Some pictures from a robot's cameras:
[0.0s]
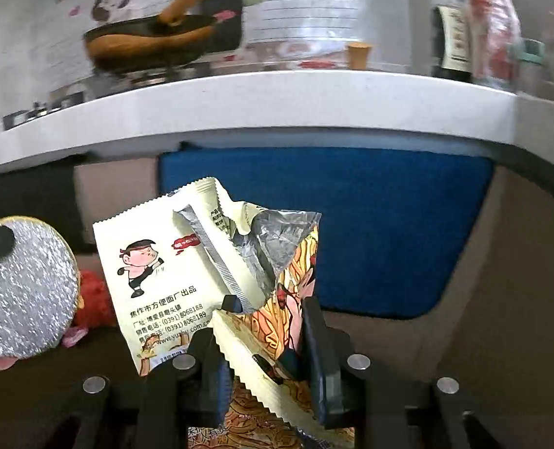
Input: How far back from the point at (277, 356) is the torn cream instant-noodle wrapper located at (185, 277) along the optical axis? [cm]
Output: Roughly 4.3 cm
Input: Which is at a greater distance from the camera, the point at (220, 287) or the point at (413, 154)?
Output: The point at (413, 154)
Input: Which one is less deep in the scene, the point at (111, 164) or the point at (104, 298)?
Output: The point at (111, 164)
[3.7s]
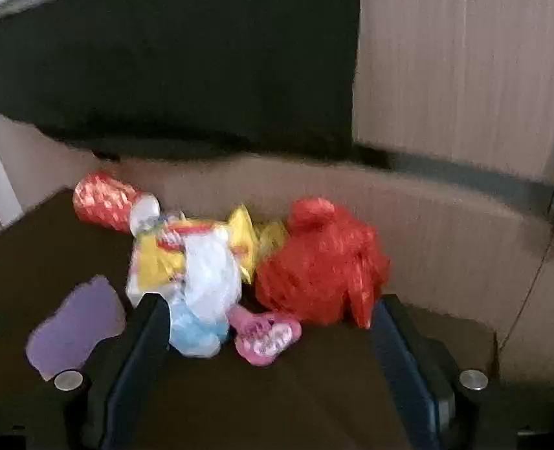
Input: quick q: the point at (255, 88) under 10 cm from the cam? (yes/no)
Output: No
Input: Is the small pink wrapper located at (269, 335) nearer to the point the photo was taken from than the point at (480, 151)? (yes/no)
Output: No
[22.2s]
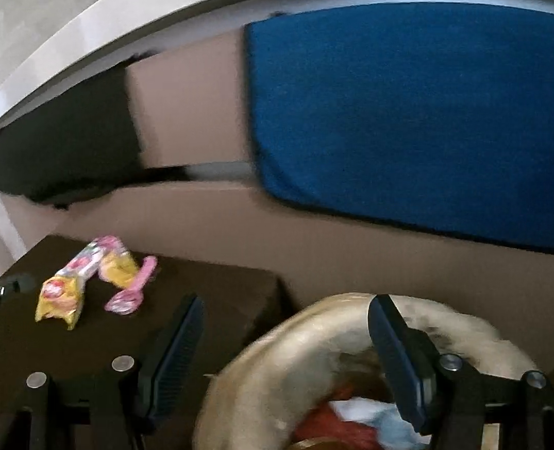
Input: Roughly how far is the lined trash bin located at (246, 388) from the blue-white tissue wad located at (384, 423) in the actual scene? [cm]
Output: Roughly 13.2 cm
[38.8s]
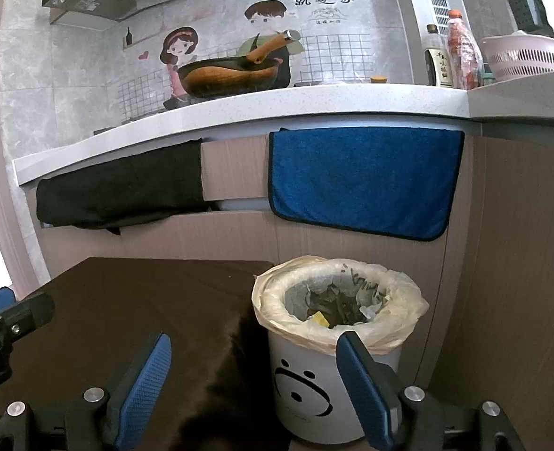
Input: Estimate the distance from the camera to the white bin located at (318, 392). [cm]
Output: Roughly 37.7 cm
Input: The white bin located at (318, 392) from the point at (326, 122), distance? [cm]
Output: Roughly 47.0 cm
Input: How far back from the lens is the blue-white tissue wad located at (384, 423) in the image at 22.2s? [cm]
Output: Roughly 23.6 cm
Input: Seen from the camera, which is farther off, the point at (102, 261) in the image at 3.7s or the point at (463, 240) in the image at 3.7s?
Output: The point at (102, 261) in the image at 3.7s
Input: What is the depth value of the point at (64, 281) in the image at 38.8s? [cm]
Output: Roughly 59.3 cm
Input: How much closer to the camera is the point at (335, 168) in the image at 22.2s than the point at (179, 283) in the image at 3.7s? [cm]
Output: 6.3 cm
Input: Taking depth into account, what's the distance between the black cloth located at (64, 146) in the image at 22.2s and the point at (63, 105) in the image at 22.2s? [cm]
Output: Roughly 6.2 cm
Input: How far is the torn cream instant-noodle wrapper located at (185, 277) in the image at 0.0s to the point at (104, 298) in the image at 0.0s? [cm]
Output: Roughly 35.7 cm
